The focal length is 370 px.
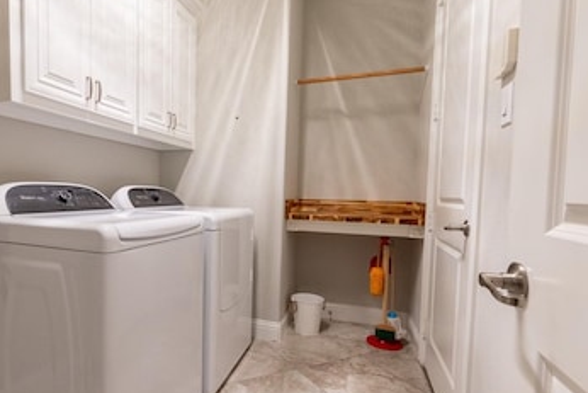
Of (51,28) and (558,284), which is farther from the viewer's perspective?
(51,28)

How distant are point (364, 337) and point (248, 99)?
69.2 inches

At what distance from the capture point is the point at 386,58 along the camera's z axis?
2.95 meters

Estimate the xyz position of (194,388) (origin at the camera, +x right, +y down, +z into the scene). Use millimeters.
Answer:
(-429, 792, 1453)

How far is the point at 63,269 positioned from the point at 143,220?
0.29 meters

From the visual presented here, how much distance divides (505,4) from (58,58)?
1.45 meters

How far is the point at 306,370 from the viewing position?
2047 mm

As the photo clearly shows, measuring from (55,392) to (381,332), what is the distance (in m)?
2.01

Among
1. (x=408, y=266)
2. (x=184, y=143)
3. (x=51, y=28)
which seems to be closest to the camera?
(x=51, y=28)

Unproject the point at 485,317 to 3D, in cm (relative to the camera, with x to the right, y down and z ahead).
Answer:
(54, 37, 128)

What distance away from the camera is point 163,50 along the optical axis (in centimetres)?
201

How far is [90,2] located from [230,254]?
1253 millimetres

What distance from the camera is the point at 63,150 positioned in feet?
5.24

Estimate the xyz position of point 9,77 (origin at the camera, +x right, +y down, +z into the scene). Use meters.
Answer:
(-0.93, -0.39, 1.05)

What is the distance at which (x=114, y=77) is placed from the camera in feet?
5.16

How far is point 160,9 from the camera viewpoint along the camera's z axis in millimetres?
1962

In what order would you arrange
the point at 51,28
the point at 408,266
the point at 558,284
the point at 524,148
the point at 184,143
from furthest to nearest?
the point at 408,266
the point at 184,143
the point at 51,28
the point at 524,148
the point at 558,284

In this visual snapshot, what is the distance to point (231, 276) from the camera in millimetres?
1824

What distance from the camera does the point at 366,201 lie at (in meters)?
2.92

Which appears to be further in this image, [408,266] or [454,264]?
[408,266]

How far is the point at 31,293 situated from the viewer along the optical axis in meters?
0.97

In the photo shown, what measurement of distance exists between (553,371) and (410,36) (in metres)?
2.76

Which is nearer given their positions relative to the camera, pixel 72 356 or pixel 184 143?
pixel 72 356
